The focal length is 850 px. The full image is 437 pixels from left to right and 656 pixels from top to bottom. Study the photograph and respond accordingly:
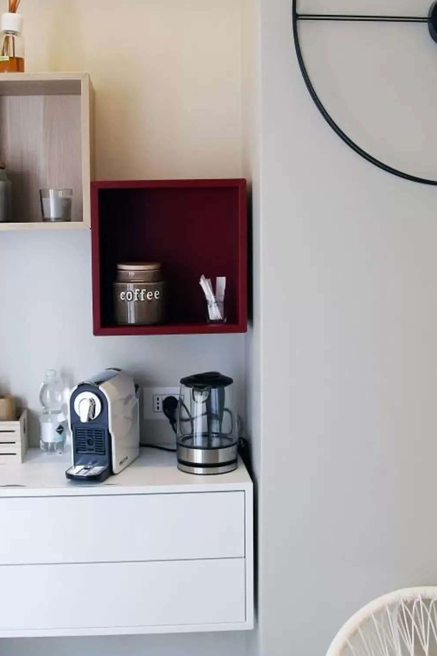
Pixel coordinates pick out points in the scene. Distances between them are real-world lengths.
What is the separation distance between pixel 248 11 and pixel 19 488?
4.00 ft

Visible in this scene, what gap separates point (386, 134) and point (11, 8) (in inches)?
37.2

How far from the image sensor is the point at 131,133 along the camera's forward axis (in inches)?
85.5

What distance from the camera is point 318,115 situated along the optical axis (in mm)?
1801

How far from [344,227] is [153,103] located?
0.66 meters

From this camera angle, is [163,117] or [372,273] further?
[163,117]

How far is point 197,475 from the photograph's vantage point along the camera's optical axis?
6.53 feet

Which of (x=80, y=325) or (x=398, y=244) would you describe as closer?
(x=398, y=244)

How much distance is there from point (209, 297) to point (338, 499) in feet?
1.78

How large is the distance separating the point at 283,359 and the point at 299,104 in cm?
54

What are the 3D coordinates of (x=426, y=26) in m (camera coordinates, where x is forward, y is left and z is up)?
(1.80, -0.44, 0.63)

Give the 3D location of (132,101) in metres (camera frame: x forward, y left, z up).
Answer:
(2.16, 0.22, 0.58)

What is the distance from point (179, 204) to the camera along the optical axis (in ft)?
7.11

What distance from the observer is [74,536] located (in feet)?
6.27

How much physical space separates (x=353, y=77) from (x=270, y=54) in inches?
7.1

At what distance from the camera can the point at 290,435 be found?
73.6 inches

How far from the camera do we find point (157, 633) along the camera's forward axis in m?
2.04

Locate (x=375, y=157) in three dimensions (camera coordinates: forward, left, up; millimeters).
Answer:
(1822, -332, 363)

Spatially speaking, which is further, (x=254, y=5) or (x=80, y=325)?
(x=80, y=325)

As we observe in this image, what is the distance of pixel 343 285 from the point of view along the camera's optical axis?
1846 mm

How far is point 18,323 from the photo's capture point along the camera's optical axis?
2.20m
